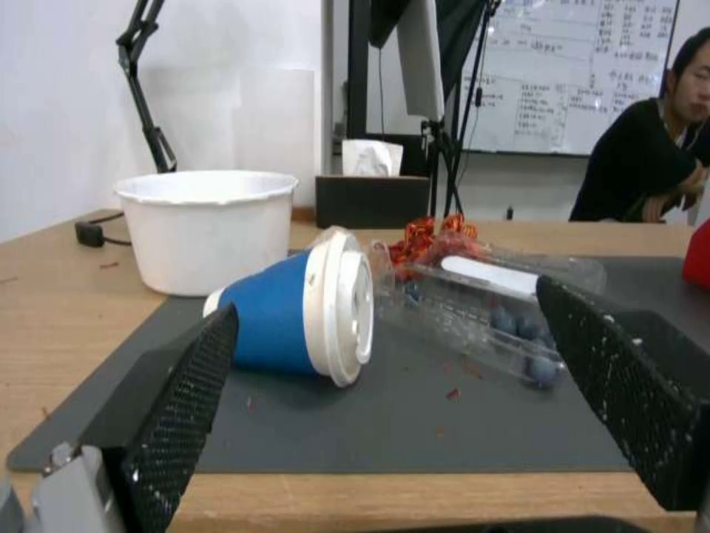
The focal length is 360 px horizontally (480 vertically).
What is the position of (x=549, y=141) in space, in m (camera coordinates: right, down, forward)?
(1.391, -0.683, 2.550)

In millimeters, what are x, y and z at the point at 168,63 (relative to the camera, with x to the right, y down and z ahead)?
(-384, -319, 735)

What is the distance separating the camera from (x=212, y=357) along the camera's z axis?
0.100m

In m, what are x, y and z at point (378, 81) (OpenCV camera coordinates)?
(0.170, -1.002, 2.556)

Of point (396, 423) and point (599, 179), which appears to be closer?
point (396, 423)

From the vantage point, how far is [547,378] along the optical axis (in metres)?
0.273

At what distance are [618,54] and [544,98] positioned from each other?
52.8 cm

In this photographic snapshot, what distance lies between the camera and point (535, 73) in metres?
2.431

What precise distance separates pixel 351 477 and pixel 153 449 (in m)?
0.155

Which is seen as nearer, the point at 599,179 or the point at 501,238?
the point at 501,238

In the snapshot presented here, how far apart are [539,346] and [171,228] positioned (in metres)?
0.364

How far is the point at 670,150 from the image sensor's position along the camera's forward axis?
4.798 feet

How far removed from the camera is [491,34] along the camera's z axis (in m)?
2.365

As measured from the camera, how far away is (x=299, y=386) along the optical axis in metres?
0.279

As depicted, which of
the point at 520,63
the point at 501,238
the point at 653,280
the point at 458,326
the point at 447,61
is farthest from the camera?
the point at 520,63

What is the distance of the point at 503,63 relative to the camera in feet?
7.898

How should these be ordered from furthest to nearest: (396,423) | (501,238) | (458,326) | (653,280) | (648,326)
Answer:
(501,238) > (653,280) > (458,326) > (396,423) > (648,326)

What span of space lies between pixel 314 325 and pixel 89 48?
2.612 ft

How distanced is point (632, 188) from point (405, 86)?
1067 millimetres

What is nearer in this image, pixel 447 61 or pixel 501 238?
pixel 501 238

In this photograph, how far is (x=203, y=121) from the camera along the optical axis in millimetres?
762

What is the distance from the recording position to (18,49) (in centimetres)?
71.9

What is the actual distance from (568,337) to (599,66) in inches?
119.38
